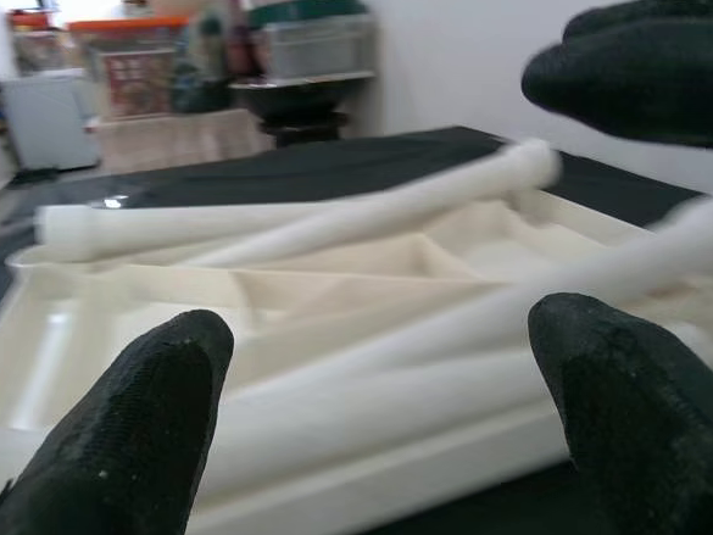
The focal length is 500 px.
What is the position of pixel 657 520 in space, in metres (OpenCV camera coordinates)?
(0.039, 0.032, 0.063)

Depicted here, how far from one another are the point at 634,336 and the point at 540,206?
43.2 cm

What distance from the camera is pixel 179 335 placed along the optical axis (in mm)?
84

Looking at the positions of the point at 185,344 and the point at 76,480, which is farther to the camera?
the point at 185,344

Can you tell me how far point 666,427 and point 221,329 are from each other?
0.251 ft

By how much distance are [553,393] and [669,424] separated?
0.086 ft

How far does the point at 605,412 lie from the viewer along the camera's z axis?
0.244 ft

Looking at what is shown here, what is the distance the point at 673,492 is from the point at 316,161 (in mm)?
844

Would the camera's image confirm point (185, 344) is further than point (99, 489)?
Yes

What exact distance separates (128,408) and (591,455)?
69mm

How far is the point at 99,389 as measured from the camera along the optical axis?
0.07 metres

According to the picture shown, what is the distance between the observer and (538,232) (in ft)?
1.52

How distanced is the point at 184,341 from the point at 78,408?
0.02m

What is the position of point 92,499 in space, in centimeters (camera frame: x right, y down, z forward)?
(-3.0, 2.7, 5.6)

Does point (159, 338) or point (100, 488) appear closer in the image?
point (100, 488)

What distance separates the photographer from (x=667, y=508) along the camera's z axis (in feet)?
0.20

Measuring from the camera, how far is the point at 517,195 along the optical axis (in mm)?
482

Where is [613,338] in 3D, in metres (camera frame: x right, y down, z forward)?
(0.039, 0.011, 0.076)

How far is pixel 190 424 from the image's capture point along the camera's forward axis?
3.03 inches

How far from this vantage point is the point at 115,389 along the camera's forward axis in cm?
6.9

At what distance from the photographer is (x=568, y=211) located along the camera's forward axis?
0.46 meters
